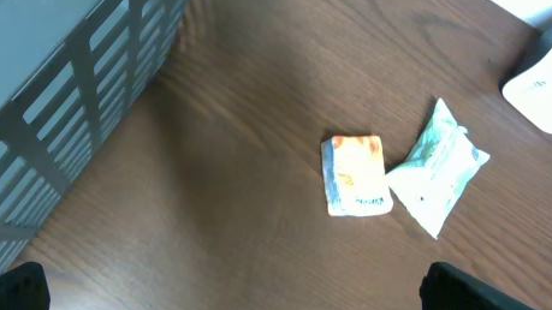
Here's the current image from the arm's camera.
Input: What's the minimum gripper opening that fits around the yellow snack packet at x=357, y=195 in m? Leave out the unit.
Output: 0.058
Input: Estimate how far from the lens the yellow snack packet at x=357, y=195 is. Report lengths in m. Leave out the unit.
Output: 0.362
